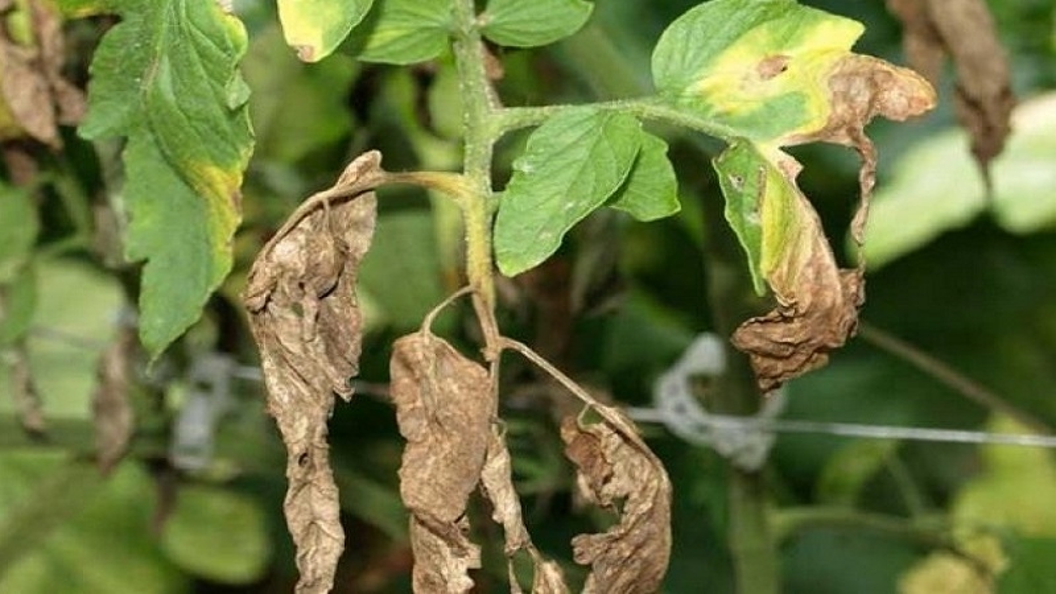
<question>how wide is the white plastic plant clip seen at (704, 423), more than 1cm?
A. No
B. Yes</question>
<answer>B</answer>
